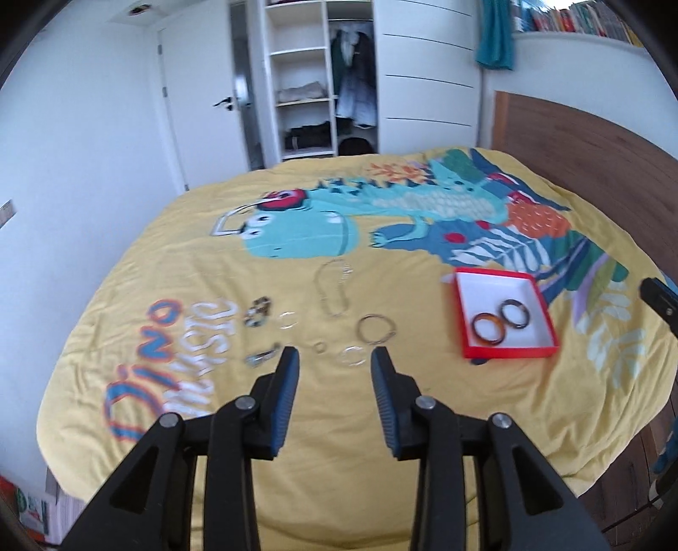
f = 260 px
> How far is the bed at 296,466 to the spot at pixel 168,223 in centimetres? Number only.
104.2
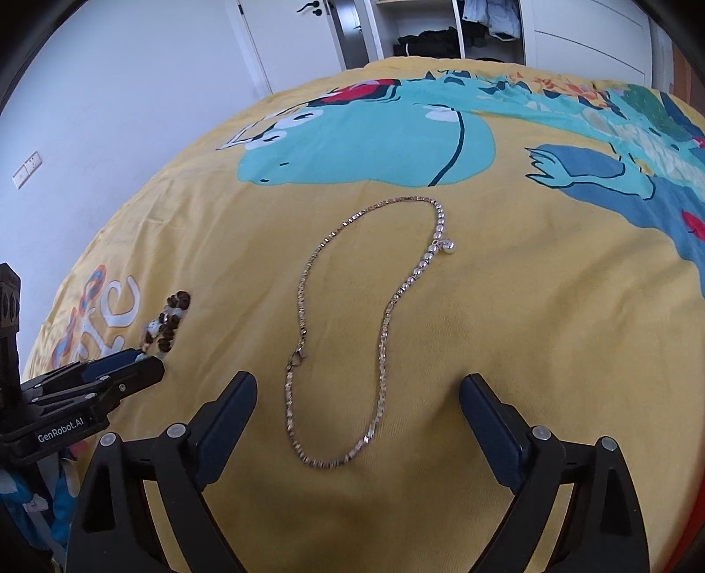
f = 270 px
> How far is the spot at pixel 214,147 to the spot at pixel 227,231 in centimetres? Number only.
37.1
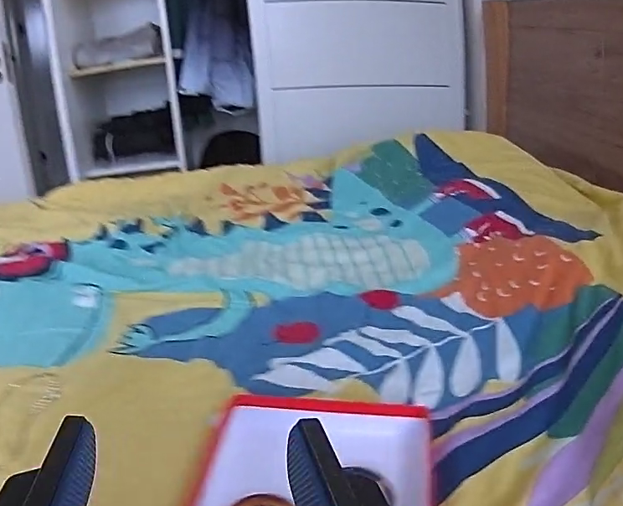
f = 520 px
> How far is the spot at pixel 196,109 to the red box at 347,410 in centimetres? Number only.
147.0
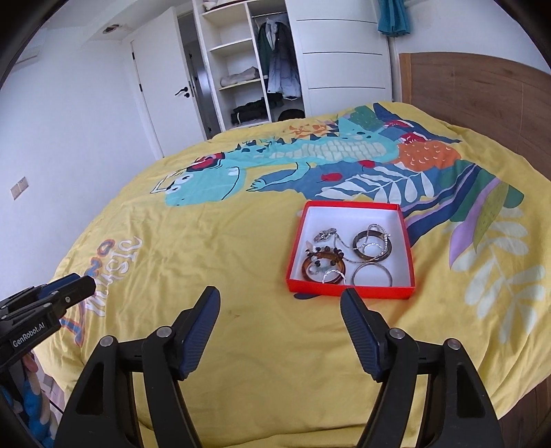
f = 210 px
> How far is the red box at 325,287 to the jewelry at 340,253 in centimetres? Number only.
8.7
